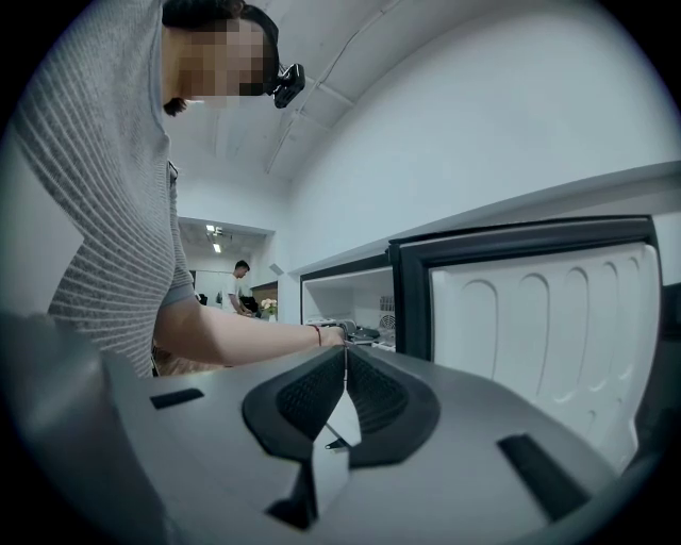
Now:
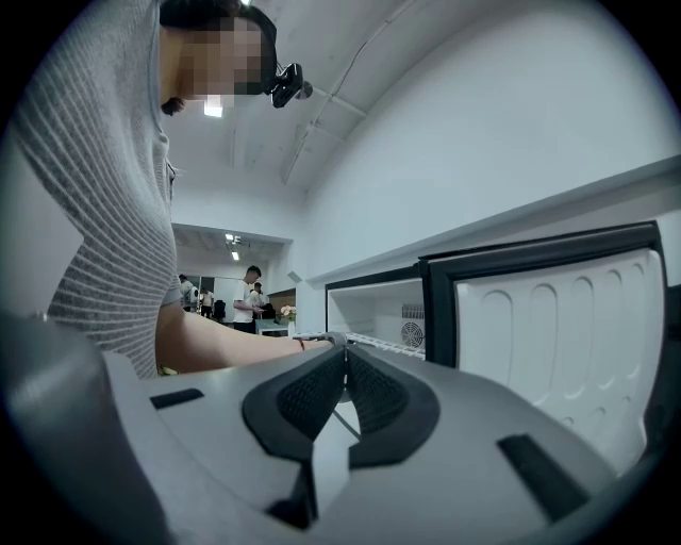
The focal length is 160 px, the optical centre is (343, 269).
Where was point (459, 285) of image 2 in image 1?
[434, 273]
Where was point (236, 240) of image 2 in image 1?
[217, 231]
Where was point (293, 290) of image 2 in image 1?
[275, 282]
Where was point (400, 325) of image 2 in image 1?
[378, 318]
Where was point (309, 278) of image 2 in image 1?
[291, 270]
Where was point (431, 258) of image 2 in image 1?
[403, 242]
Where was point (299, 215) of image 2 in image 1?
[282, 206]
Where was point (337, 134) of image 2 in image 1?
[323, 123]
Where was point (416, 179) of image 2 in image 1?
[400, 170]
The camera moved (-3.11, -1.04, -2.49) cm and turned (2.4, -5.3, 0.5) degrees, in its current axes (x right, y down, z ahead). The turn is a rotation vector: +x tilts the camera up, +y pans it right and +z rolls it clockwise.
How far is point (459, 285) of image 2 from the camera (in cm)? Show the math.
In image 1: (434, 273)
Lens distortion: too large to triangulate
Estimated depth ≈ 16.9 cm
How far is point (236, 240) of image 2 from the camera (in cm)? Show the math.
In image 1: (217, 231)
Lens distortion: too large to triangulate
Estimated depth ≈ 358.7 cm
